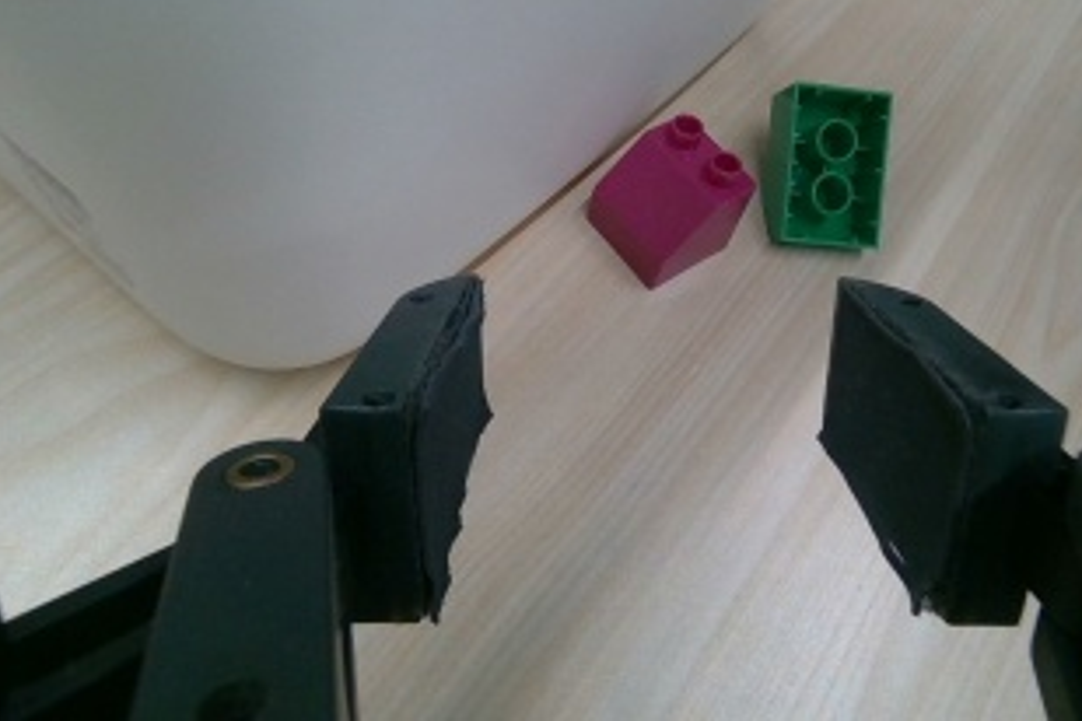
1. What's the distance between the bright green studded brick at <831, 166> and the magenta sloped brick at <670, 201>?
It's about 58 millimeters.
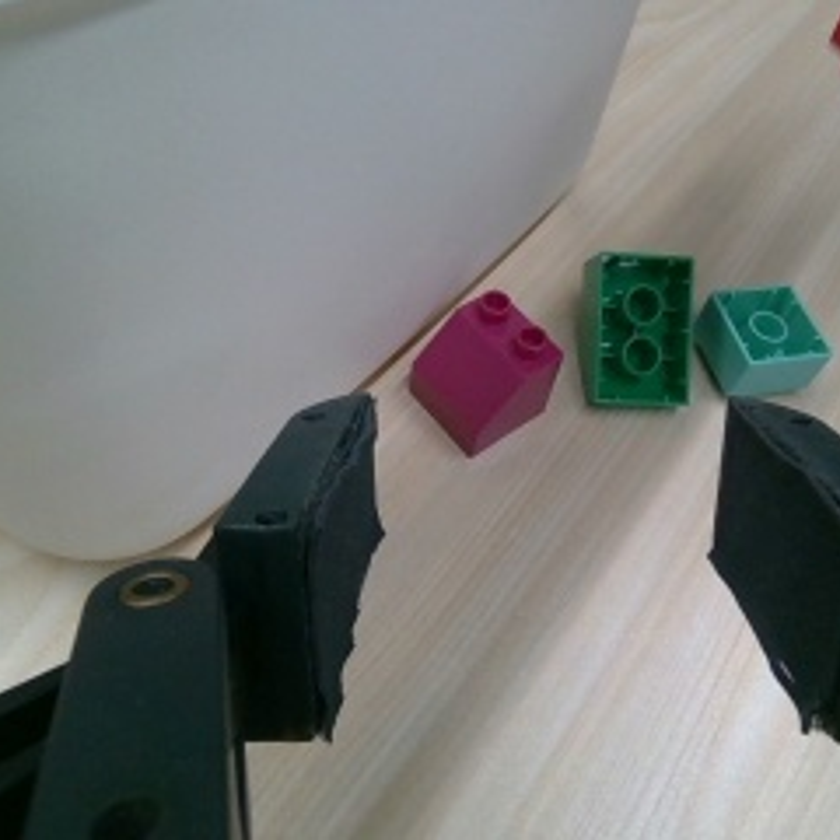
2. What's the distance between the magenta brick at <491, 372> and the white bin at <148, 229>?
It's about 115 millimeters.
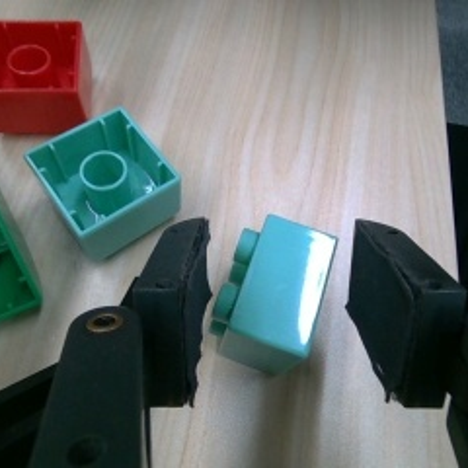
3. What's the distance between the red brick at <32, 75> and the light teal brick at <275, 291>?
It's about 102 millimeters.
